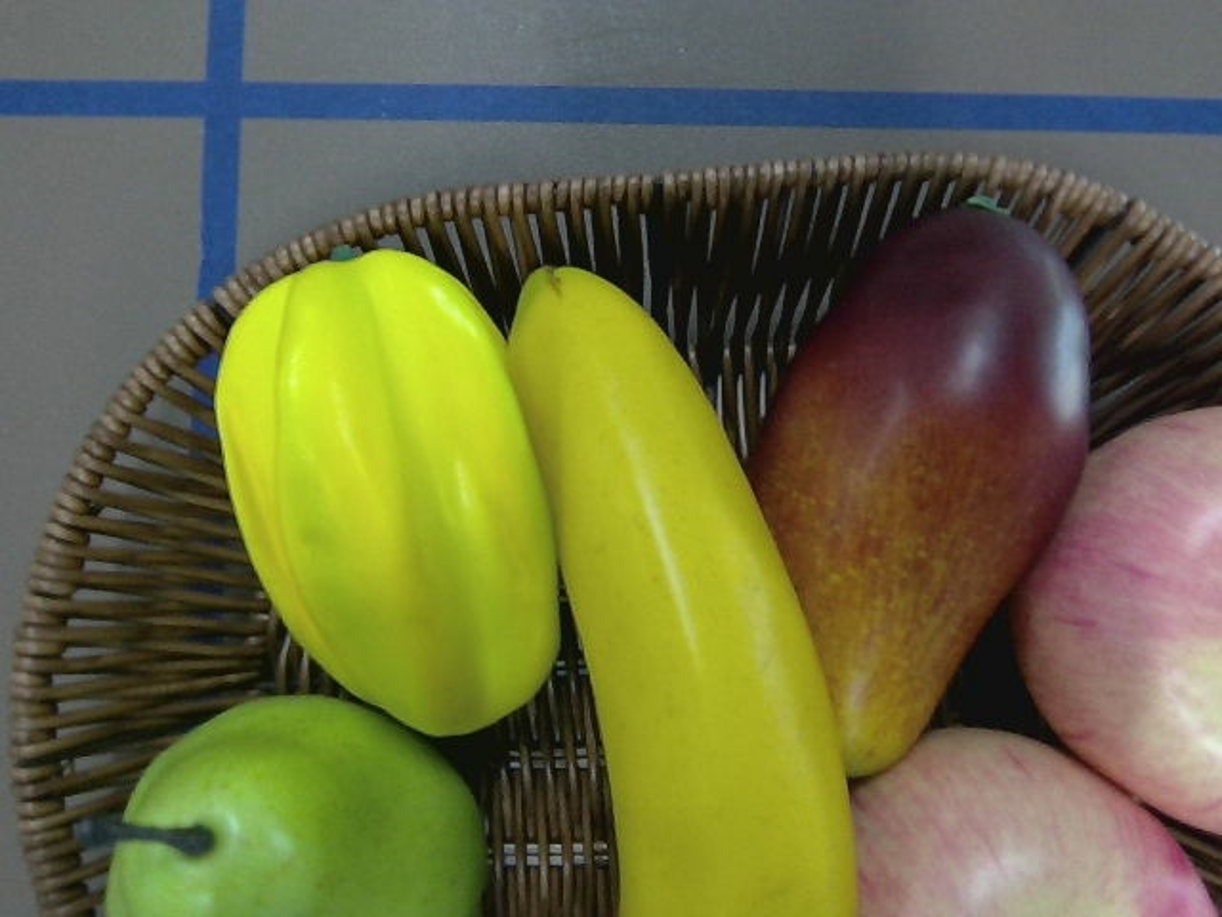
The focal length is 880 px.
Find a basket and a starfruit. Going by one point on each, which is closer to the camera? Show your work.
Basket: at (115, 572), depth ≈ 20.2 cm
Starfruit: at (392, 478), depth ≈ 15.9 cm
Comparison: 15.9 < 20.2
Closer to the camera: starfruit
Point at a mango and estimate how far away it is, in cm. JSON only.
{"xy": [934, 499], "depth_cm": 17.2}
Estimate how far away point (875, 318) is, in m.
0.18
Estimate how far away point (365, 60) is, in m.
0.24
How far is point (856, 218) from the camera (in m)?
0.21
